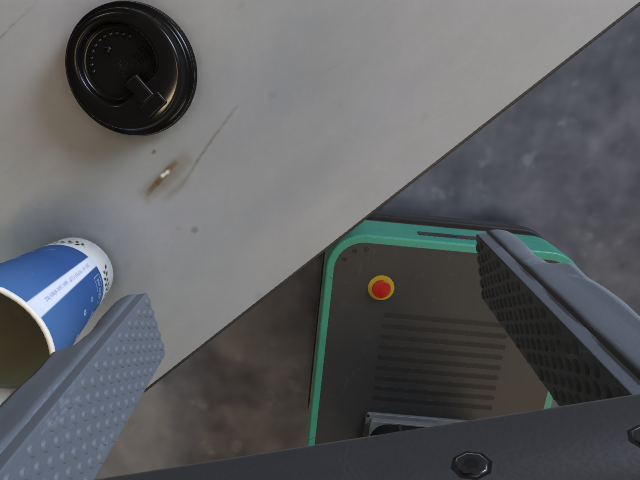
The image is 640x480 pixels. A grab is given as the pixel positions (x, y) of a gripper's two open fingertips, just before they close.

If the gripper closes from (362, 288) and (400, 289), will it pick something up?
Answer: Yes

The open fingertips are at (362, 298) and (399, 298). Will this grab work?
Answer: No

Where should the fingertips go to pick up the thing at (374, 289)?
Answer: [[365, 292], [396, 284]]

